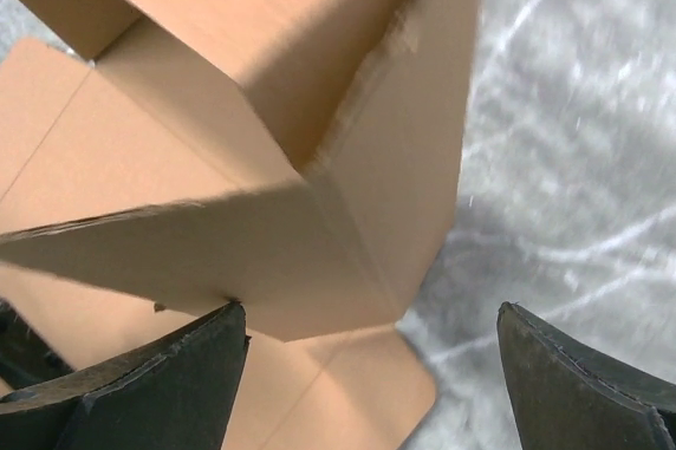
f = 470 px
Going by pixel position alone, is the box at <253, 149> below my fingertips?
No

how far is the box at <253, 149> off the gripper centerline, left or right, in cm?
Left 7.8 cm

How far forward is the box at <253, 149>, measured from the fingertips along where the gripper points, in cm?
About 15.1 cm

